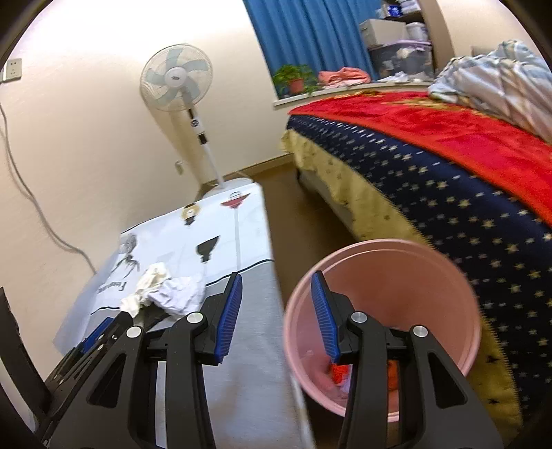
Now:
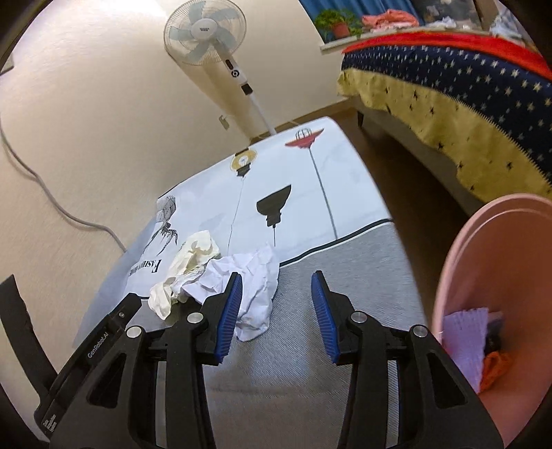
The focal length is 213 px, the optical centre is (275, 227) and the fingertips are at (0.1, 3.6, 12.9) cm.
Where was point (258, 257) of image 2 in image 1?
[193, 279]
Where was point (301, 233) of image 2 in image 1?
[219, 266]
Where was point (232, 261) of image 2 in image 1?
[179, 281]
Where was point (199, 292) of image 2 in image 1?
[159, 297]
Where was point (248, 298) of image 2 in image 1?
[184, 304]
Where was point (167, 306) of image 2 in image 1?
[136, 309]
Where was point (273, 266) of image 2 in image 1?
[201, 284]
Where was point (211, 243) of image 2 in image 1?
[165, 270]
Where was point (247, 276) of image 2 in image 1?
[187, 289]
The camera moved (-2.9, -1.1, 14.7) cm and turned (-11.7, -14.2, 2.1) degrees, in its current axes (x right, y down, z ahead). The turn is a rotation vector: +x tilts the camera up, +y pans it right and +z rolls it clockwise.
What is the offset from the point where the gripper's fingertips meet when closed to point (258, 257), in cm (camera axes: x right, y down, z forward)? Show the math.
Same point in image 1: (193, 279)
Lens distortion: too large to triangulate
Depth ≈ 20.0 cm
Right of the camera = (x − centre x) × depth ÷ focal length = (258 − 275) × 20.0 ÷ 213 = -1.6 cm
Down from the camera = (y − centre y) × depth ÷ focal length = (257 − 227) × 20.0 ÷ 213 = 2.8 cm
From the fingertips = (right, down, depth) − fingertips = (-1.6, 2.8, 20.0) − (0.1, 3.6, 12.9) = (-1.7, -0.8, 7.1) cm
Would the fingertips close on that exact spot? no
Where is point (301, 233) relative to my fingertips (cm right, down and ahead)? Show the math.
Same point in image 1: (219, 266)
Lens distortion: too large to triangulate
Depth ≈ 21.8 cm
Right of the camera = (x − centre x) × depth ÷ focal length = (301 − 275) × 21.8 ÷ 213 = 2.7 cm
Down from the camera = (y − centre y) × depth ÷ focal length = (233 − 227) × 21.8 ÷ 213 = 0.6 cm
From the fingertips = (right, down, depth) − fingertips = (2.7, 0.6, 21.8) − (0.1, 3.6, 12.9) = (2.6, -3.0, 8.9) cm
Would the fingertips close on that exact spot? no
